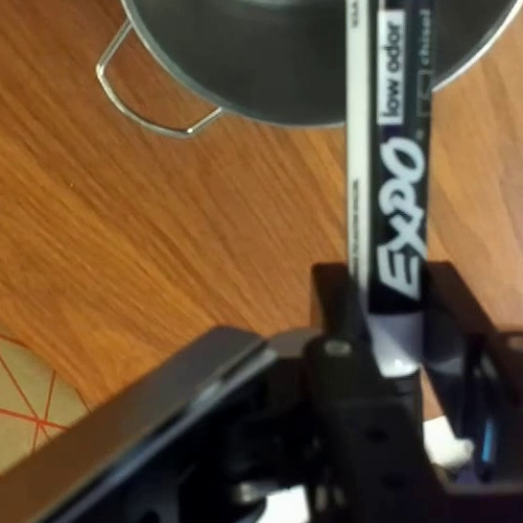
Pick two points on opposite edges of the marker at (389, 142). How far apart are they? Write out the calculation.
Real size ≈ 1.7 cm
Edge pixels: (347, 141), (429, 144)
Size in pixels = √((429 − 347)² + (144 − 141)²) = 82 px
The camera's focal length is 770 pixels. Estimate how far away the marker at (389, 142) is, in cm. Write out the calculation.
Depth = focal length × real size / size in pixels = 770 × 1.7 / 82 = 16.0 cm
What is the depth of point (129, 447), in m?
0.101
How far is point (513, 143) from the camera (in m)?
0.292
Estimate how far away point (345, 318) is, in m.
0.146
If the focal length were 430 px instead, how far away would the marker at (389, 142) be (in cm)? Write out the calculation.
Depth = focal length × real size / size in pixels = 430 × 1.7 / 82 = 8.9 cm
